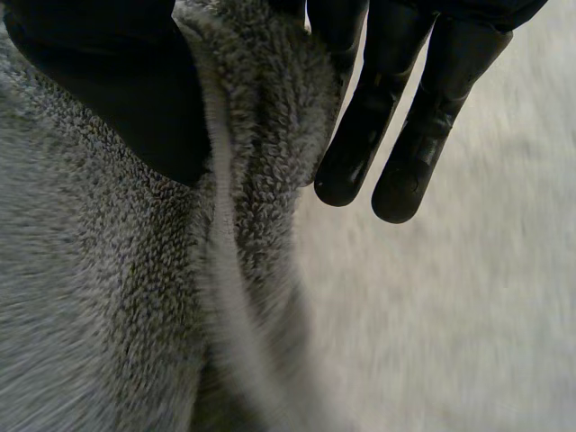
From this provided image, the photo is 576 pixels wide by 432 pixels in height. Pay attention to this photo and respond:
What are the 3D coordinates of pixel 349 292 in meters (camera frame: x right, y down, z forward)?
(0.104, 0.127, 0.571)

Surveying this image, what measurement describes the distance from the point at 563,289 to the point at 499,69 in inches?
13.74

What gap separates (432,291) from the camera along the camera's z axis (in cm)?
53.2

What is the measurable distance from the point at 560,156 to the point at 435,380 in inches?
14.76

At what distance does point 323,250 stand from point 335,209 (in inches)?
2.89

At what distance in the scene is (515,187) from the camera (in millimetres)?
525

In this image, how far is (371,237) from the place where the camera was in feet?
1.895

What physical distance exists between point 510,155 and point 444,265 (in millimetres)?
196

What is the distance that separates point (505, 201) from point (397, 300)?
0.219 meters

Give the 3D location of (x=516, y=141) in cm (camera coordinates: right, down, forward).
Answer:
(35.4, -10.9, 53.8)

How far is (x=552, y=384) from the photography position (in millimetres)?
464

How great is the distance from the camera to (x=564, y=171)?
50.9 centimetres

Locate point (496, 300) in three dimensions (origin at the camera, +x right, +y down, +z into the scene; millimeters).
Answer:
(303, 125, 503)

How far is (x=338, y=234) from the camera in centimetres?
59.5

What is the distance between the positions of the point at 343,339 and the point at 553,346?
0.930ft

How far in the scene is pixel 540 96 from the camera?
0.540 meters

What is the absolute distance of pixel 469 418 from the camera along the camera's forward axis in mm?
485

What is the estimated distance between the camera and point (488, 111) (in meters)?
0.560
